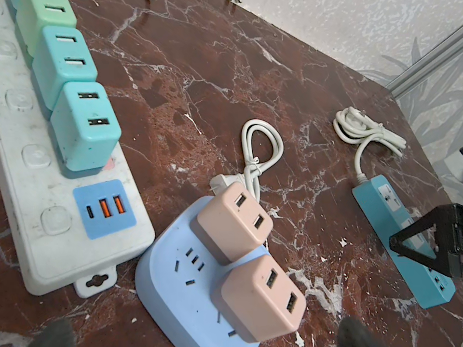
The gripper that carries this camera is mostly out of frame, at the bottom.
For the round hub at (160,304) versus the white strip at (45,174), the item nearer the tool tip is the round hub.
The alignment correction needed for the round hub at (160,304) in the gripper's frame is 2.7 cm to the left and 8.8 cm down.
